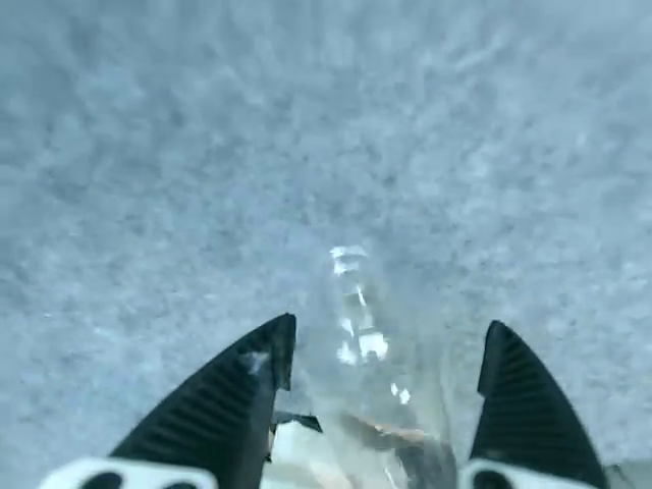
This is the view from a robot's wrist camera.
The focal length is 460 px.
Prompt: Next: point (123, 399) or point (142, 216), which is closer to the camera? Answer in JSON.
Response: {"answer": "point (142, 216)"}

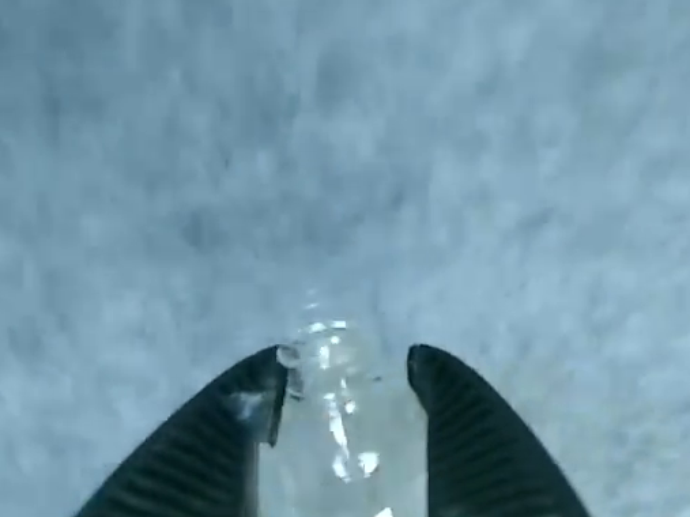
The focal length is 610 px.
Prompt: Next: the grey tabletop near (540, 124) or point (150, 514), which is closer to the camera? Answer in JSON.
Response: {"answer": "point (150, 514)"}

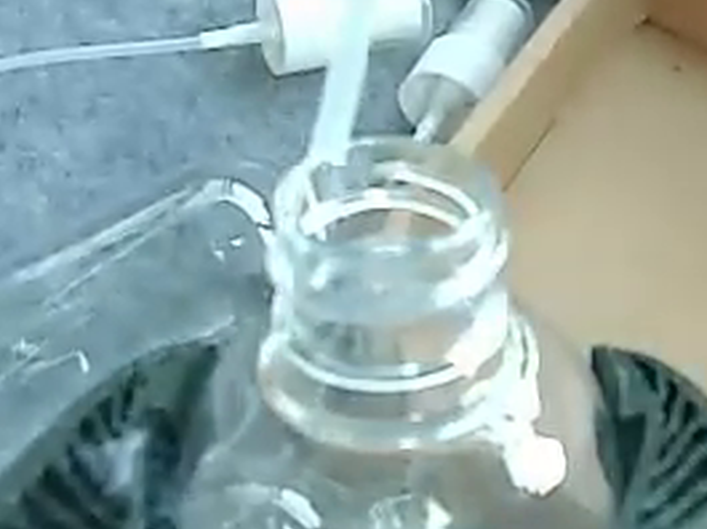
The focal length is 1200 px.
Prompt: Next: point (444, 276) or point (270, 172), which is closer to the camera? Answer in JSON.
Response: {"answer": "point (444, 276)"}

